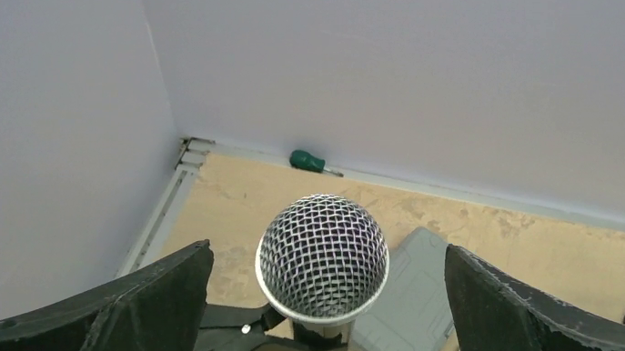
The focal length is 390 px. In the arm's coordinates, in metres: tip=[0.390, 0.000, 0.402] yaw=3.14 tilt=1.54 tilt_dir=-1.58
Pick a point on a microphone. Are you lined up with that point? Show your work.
Microphone: pixel (322, 255)
Spot straight below the gripper: (328, 252)
Offset right in the image ≈ -0.003 m
Offset up in the image ≈ -0.004 m
Image right, in the arm's axes = (cos(yaw), sin(yaw)) = (cos(3.14), sin(3.14)) = (-1.000, 0.002)
Image up, in the arm's axes = (-sin(yaw), cos(yaw)) = (-0.002, -1.000)
Move = offset right × image right + offset up × image up = -0.003 × (-1.000, 0.002) + (-0.004) × (-0.002, -1.000) = (0.003, 0.004) m
Target = tip + move = (0.390, 0.000) + (0.003, 0.004) = (0.393, 0.004) m
Length of the move = √(0.003² + 0.004²) = 0.005 m
Lined up (within 0.02 m)? 0.005 < 0.02, so yes
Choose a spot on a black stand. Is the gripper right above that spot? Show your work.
Black stand: pixel (232, 343)
Spot straight below the gripper: (328, 252)
Offset right in the image ≈ -0.041 m
Offset up in the image ≈ -0.012 m
Image right, in the arm's axes = (cos(yaw), sin(yaw)) = (cos(3.14), sin(3.14)) = (-1.000, 0.002)
Image up, in the arm's axes = (-sin(yaw), cos(yaw)) = (-0.002, -1.000)
Move = offset right × image right + offset up × image up = -0.041 × (-1.000, 0.002) + (-0.012) × (-0.002, -1.000) = (0.041, 0.012) m
Target = tip + move = (0.390, 0.000) + (0.041, 0.012) = (0.431, 0.012) m
Length of the move = √(0.041² + 0.012²) = 0.043 m
Lined up (within 0.02 m)? 0.043 ≥ 0.02, so no
